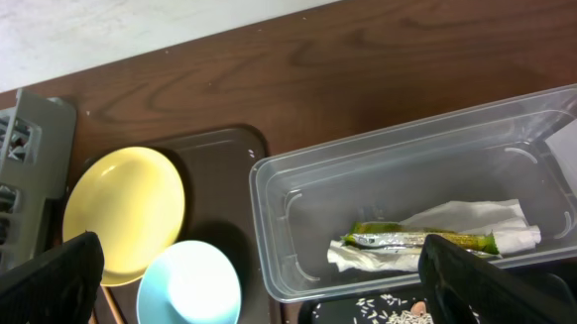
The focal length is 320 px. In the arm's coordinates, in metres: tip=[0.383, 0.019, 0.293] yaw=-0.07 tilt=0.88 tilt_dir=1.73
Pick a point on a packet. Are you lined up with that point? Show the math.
Packet: pixel (408, 235)
Where the gripper would land if lowered straight down: (326, 281)
Offset right in the image ~ 0.084 m
Offset up in the image ~ 0.042 m
Image right, in the arm's axes = (cos(yaw), sin(yaw)) = (cos(-0.07), sin(-0.07)) = (0.998, -0.070)
Image up, in the arm's axes = (-sin(yaw), cos(yaw)) = (0.070, 0.998)
Move = offset right * image right + offset up * image up = 0.084 * (0.998, -0.070) + 0.042 * (0.070, 0.998) = (0.087, 0.036) m
New position = tip + move = (0.383, 0.019) + (0.087, 0.036) = (0.470, 0.055) m
Distance to move = sqrt(0.087**2 + 0.036**2) = 0.094 m
Lined up (within 0.02 m)? 0.094 >= 0.02, so no
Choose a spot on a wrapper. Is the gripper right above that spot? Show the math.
Wrapper: pixel (467, 219)
Where the gripper would land if lowered straight down: (326, 281)
Offset right in the image ~ 0.145 m
Offset up in the image ~ 0.058 m
Image right, in the arm's axes = (cos(yaw), sin(yaw)) = (cos(-0.07), sin(-0.07)) = (0.998, -0.070)
Image up, in the arm's axes = (-sin(yaw), cos(yaw)) = (0.070, 0.998)
Move = offset right * image right + offset up * image up = 0.145 * (0.998, -0.070) + 0.058 * (0.070, 0.998) = (0.149, 0.048) m
New position = tip + move = (0.383, 0.019) + (0.149, 0.048) = (0.532, 0.067) m
Distance to move = sqrt(0.149**2 + 0.048**2) = 0.157 m
Lined up (within 0.02 m)? 0.157 >= 0.02, so no
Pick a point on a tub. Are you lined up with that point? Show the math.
Tub: pixel (340, 185)
Where the gripper would land if lowered straight down: (326, 281)
Offset right in the image ~ 0.024 m
Offset up in the image ~ 0.107 m
Image right, in the arm's axes = (cos(yaw), sin(yaw)) = (cos(-0.07), sin(-0.07)) = (0.998, -0.070)
Image up, in the arm's axes = (-sin(yaw), cos(yaw)) = (0.070, 0.998)
Move = offset right * image right + offset up * image up = 0.024 * (0.998, -0.070) + 0.107 * (0.070, 0.998) = (0.031, 0.105) m
New position = tip + move = (0.383, 0.019) + (0.031, 0.105) = (0.414, 0.124) m
Distance to move = sqrt(0.031**2 + 0.105**2) = 0.109 m
Lined up (within 0.02 m)? 0.109 >= 0.02, so no
